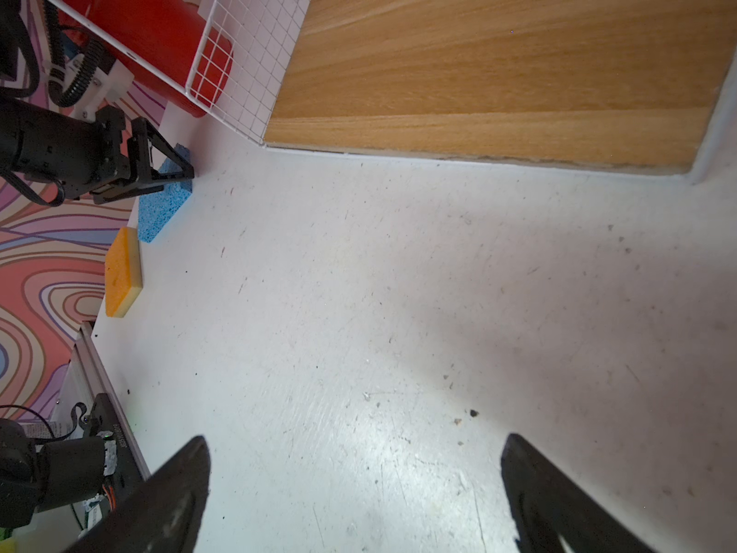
Distance from the surface at x=289, y=192 to the surface at x=367, y=497, in cm? No need to be exact. Reply in plain English.
Just about 22 centimeters.
Less than 40 centimeters from the camera: is that where the surface at x=289, y=192 is?
yes
What's the camera's distance to the surface at x=367, y=497, in cm? No need to be exact. Reply in plain English.
About 18 centimeters.
What is the distance between the camera and the surface at x=699, y=60, in cm? No need to be exact. Reply in plain English.
Close to 12 centimeters.
the surface at x=649, y=146 or the surface at x=353, y=177 nearer to camera
Reply in plain English.
the surface at x=649, y=146
I want to know how far the surface at x=6, y=426 is from the camera. (Unit: cm) No need to be exact. Reply in plain English.
Looks like 29 centimeters.
depth of the surface at x=703, y=54
(Unit: cm) No need to be exact. Reply in plain English.
Close to 12 centimeters.
